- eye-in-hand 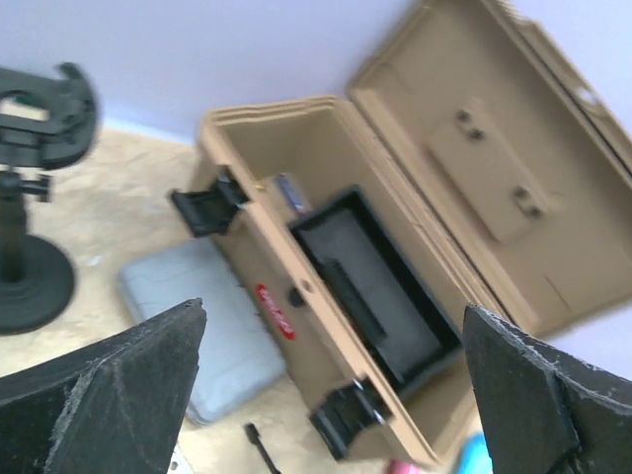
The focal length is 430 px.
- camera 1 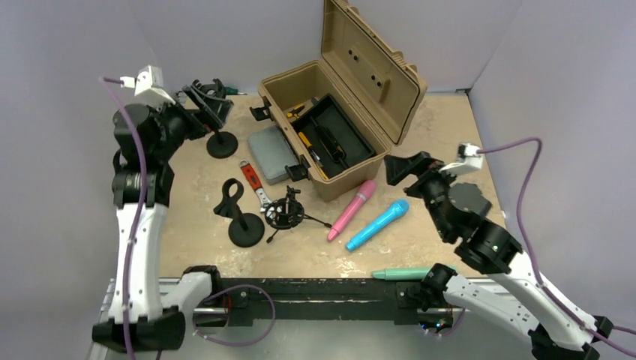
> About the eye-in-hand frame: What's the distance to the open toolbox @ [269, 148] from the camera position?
603 mm.
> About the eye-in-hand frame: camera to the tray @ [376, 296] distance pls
615 mm.
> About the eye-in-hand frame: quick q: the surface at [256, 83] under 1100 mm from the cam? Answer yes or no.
Yes.
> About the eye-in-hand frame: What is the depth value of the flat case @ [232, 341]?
498 mm.
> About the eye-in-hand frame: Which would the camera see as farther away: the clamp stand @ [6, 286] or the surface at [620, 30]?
The surface at [620, 30].
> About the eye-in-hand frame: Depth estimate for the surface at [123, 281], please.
487 mm.
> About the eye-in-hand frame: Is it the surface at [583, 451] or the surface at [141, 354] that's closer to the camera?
The surface at [583, 451].
